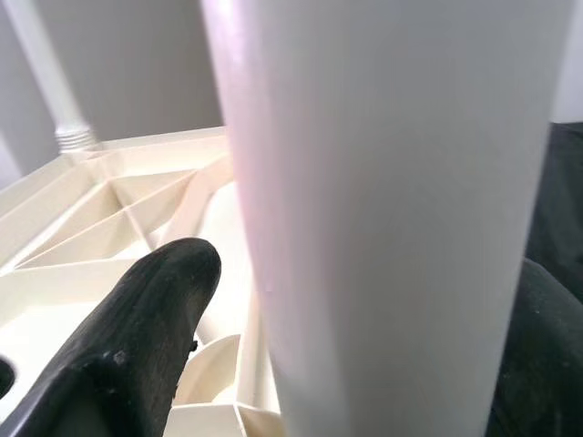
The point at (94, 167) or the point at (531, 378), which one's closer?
point at (531, 378)

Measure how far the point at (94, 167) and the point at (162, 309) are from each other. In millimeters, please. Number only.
501

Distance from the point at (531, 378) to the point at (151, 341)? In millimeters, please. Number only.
65

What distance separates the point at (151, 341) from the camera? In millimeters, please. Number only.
63

